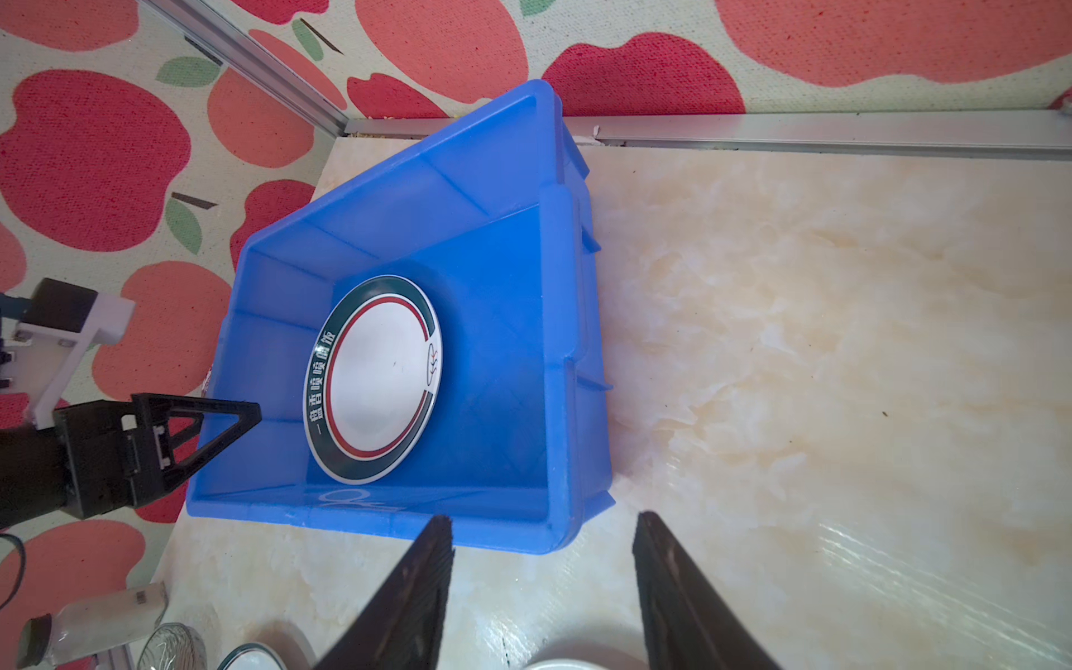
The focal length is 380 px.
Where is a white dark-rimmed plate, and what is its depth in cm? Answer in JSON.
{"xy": [374, 371], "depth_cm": 35.7}
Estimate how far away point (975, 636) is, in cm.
15.9
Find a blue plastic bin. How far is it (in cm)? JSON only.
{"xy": [470, 215], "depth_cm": 33.6}
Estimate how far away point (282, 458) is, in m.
0.370
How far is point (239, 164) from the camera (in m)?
0.531
